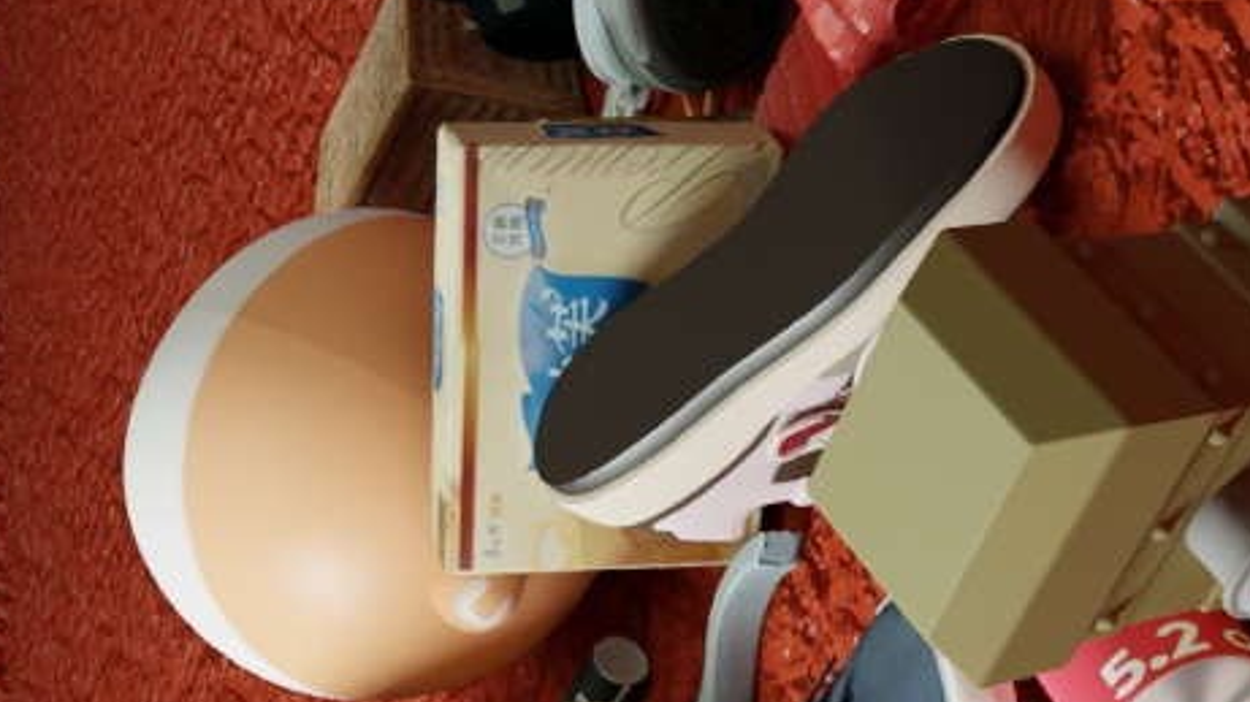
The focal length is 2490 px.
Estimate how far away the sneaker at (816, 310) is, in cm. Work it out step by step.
Opposite edges: (587, 520), (1042, 68)
Actual span across the line of sight ≈ 27.1 cm
Span in the image = √((1042 − 587)² + (520 − 68)²) = 641 px
Depth = focal length × actual span / span in the image = 2490 × 27.1 / 641 = 105.3 cm
